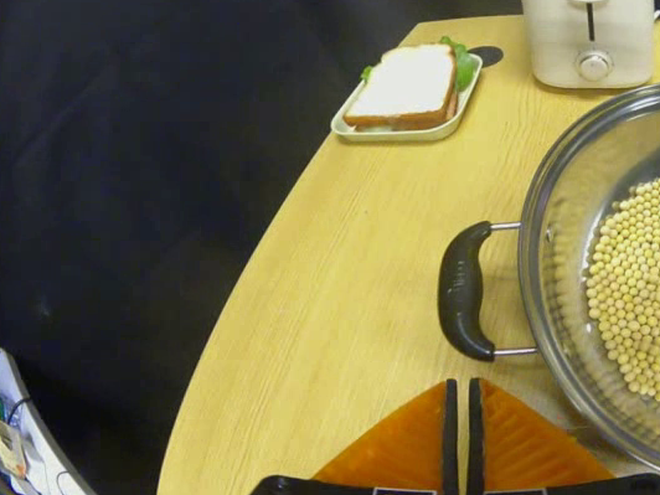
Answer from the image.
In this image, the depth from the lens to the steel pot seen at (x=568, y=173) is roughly 7.2 inches.
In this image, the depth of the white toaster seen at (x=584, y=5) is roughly 8.5 inches.
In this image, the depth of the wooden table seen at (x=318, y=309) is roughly 11.6 inches.
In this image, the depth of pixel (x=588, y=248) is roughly 7.8 inches.
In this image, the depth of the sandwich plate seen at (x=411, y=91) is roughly 13.9 inches.
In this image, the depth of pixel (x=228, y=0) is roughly 21.2 inches.
